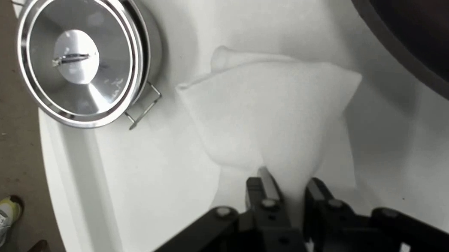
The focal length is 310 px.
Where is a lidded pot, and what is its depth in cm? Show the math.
Pixel: (82, 64)
Endpoints: (19, 64), (159, 64)
Span in pixels = 159 - 19 = 140 px
True span ~ 10.7 cm
Distance = focal length * true span / span in pixels = 310 * 10.7 / 140 = 23.7 cm
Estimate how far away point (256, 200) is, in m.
0.14
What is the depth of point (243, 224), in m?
0.12
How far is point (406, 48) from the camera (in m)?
0.16
